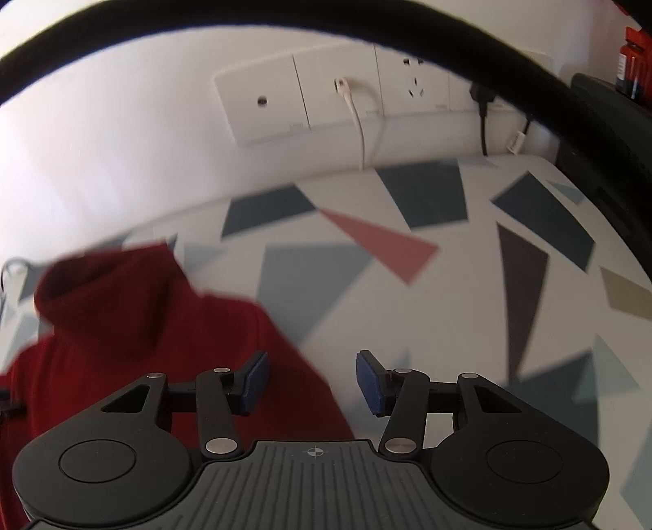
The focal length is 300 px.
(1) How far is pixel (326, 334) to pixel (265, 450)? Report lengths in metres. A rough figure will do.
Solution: around 0.16 m
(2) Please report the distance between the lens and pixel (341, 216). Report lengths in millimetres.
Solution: around 298 mm
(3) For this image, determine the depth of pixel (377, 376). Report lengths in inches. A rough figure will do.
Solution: around 4 in
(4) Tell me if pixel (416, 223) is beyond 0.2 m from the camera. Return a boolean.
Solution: true
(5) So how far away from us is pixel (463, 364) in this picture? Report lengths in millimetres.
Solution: around 180 mm
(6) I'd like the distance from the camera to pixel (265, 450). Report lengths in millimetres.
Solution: around 56 mm
